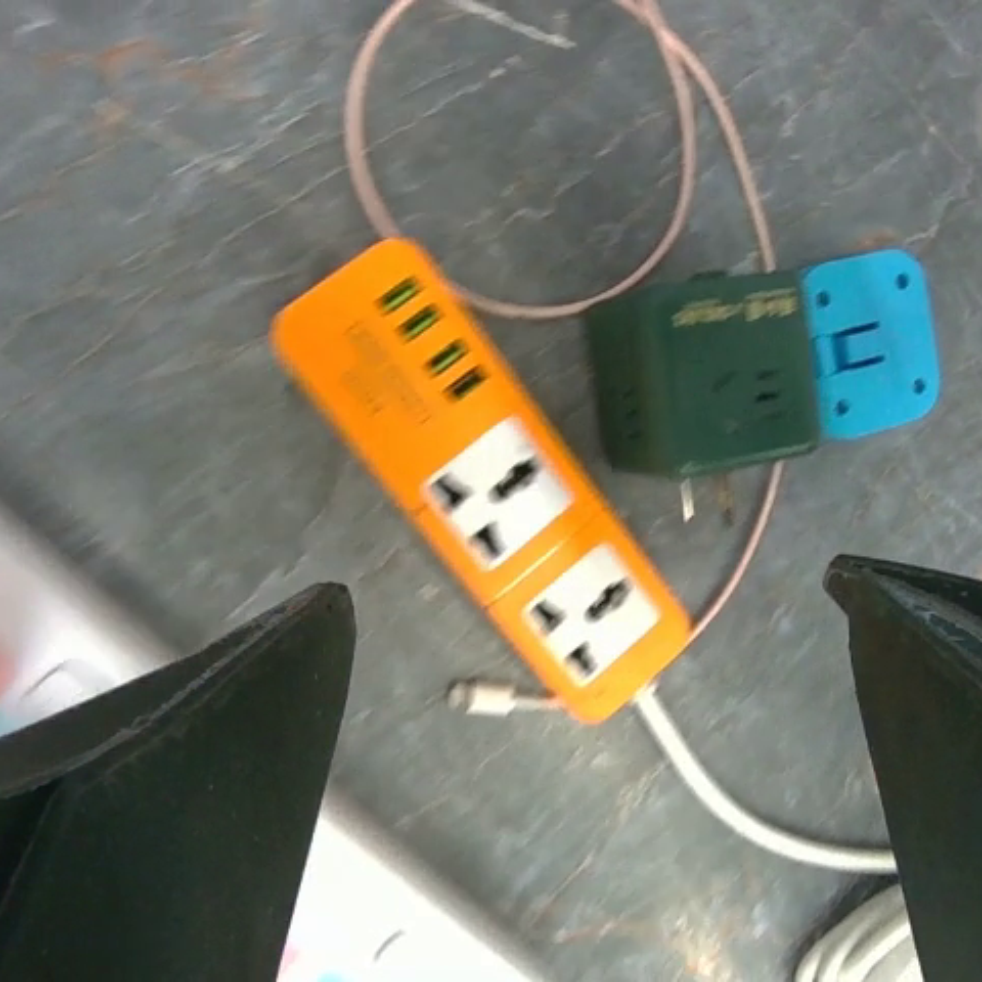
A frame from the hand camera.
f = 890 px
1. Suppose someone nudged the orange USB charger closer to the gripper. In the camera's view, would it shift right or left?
right
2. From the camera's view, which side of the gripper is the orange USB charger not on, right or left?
right
